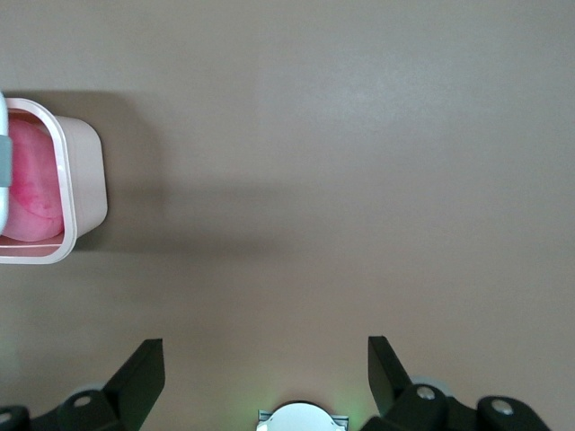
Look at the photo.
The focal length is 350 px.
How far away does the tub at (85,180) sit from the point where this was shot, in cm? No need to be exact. 54
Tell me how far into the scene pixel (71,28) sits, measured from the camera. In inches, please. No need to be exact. 22
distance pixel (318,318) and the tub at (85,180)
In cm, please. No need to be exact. 47
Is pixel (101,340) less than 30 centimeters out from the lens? No
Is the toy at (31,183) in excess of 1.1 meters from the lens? No
